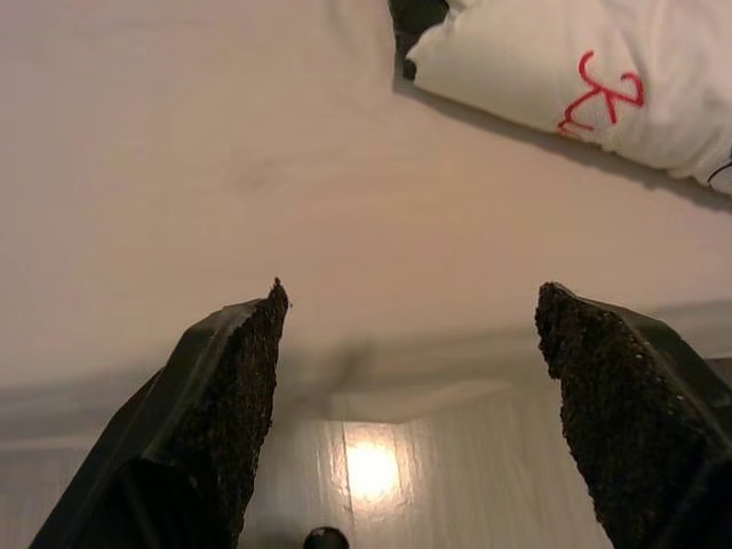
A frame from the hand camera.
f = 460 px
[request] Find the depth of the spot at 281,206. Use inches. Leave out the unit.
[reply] 11.9
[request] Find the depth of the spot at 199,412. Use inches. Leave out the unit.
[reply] 2.5
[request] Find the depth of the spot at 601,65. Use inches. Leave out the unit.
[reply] 10.7
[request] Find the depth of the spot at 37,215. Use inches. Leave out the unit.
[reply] 11.0
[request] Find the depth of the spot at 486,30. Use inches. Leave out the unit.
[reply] 11.1
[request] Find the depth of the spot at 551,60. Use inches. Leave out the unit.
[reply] 10.9
